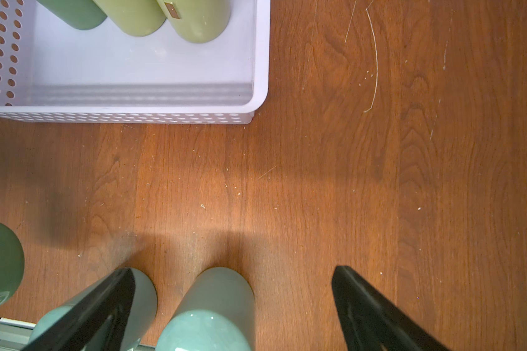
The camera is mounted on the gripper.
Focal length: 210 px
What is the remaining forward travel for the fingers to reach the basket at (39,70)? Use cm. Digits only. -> 24.0
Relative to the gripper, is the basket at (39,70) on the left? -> yes
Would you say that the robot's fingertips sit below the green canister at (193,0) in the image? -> yes
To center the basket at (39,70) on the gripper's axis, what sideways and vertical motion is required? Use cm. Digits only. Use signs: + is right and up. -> (-26.7, 6.5)
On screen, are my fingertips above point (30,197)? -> no
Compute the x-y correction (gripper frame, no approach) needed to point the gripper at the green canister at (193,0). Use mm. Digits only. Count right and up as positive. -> (-41, 127)
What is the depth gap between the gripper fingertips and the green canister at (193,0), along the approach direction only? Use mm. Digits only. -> 178
